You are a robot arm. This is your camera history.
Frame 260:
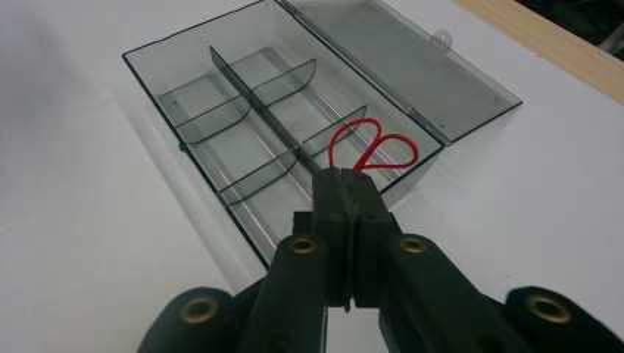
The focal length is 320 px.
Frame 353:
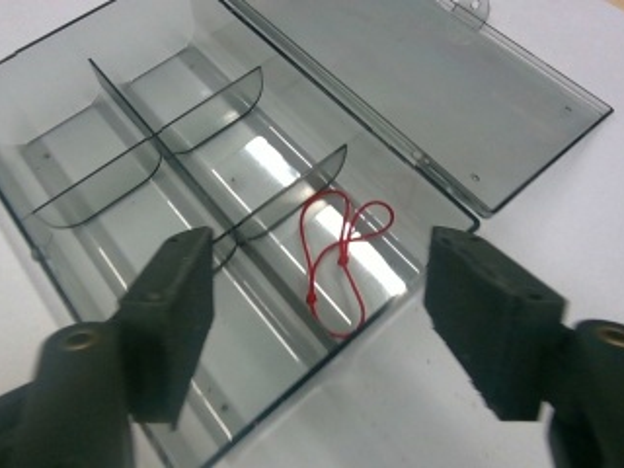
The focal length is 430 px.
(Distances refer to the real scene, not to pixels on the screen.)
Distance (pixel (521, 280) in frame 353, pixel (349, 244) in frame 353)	11.4 cm
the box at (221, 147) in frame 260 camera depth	23.4 cm
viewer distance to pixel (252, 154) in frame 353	20.7 cm
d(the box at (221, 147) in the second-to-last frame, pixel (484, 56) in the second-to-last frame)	25.1 cm
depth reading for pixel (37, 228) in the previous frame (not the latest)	20.0 cm
